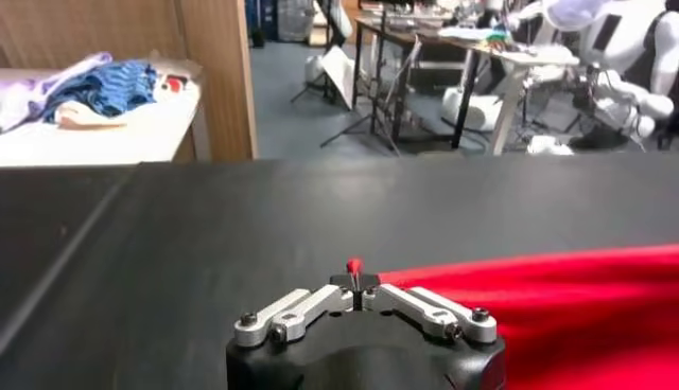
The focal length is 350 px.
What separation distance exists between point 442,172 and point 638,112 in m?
1.728

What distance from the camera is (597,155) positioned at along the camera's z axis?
668mm

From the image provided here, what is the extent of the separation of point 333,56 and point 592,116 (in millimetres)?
2101

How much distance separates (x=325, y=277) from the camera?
1.202 feet

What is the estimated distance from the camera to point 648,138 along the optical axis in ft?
5.933

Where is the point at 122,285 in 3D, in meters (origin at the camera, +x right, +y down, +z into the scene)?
(-0.213, 0.087, 0.338)

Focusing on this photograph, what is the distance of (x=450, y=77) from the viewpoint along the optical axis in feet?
12.680

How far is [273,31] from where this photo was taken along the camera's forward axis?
6.026 metres

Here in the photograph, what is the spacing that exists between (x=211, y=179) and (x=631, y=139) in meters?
2.179

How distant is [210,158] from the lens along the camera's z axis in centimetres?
114.2

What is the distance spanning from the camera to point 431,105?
3460 millimetres

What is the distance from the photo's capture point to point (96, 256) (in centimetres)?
36.7

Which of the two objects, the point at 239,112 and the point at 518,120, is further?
the point at 518,120

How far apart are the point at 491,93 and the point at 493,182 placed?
8.937 ft

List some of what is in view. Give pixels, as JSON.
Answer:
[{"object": "red band", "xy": [553, 302]}]

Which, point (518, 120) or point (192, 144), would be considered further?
point (518, 120)

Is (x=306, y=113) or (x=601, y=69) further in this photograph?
(x=306, y=113)

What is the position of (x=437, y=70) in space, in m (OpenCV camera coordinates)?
(1.080, -1.391, 3.845)
